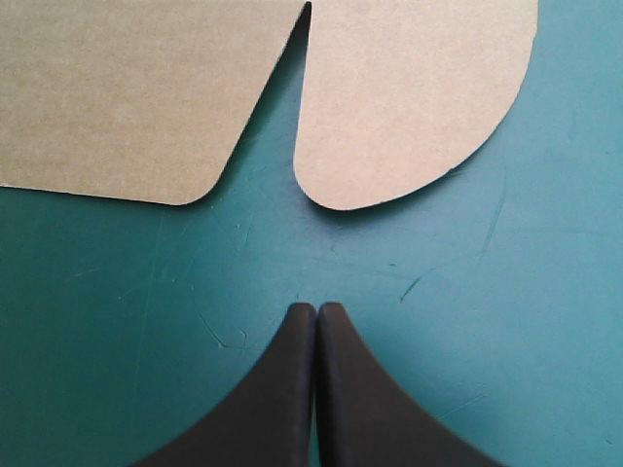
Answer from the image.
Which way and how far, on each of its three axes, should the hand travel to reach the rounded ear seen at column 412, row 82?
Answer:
Right 4.2 centimeters, then up 5.2 centimeters, then forward 11.0 centimeters.
